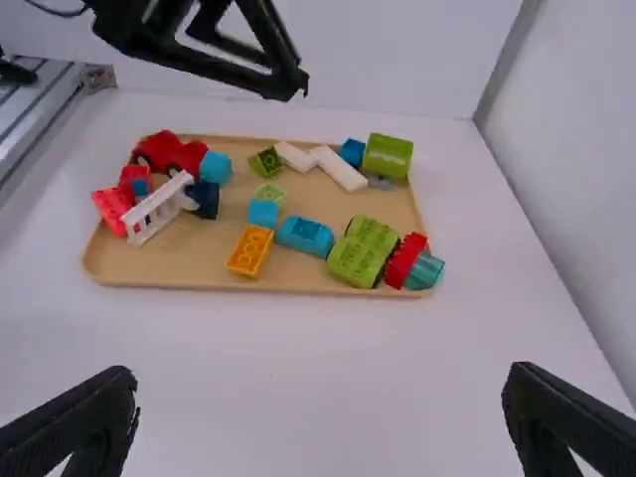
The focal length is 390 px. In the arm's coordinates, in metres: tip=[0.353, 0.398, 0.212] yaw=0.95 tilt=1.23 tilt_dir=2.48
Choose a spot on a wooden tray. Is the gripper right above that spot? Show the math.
Wooden tray: pixel (329, 289)
Going straight down, the gripper lands: below the picture
Offset right in the picture ≈ 0.038 m
Offset up in the picture ≈ 0.212 m
Picture right, in the arm's axes = (cos(yaw), sin(yaw)) = (cos(0.95), sin(0.95)) = (0.582, 0.813)
Picture up, in the arm's axes = (-sin(yaw), cos(yaw)) = (-0.813, 0.582)
Move = offset right * picture right + offset up * picture up = 0.038 * (0.582, 0.813) + 0.212 * (-0.813, 0.582) = (-0.150, 0.154) m
Target = tip + move = (0.353, 0.398) + (-0.150, 0.154) = (0.203, 0.552) m
Length of the move = sqrt((-0.150)^2 + 0.154^2) = 0.215 m
Lined up (within 0.02 m)? 0.215 >= 0.02, so no
